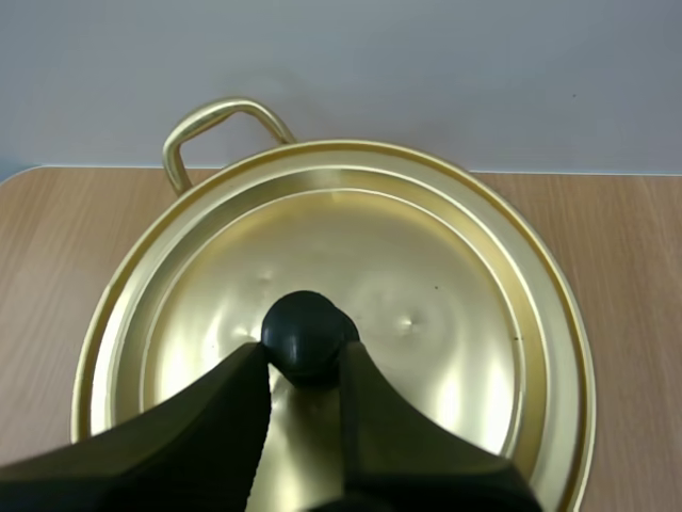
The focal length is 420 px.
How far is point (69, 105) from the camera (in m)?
0.224
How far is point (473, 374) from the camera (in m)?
0.131
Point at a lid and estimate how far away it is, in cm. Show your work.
Location: (458, 299)
Opposite edges: (121, 264), (584, 332)
Size in pixels = sqrt((584 - 121)^2 + (332 - 264)^2) = 468 px
True size ≈ 16.4 cm
Distance from the camera = focal length * true size / size in pixels = 420 * 16.4 / 468 = 14.7 cm
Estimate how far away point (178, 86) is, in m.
0.202
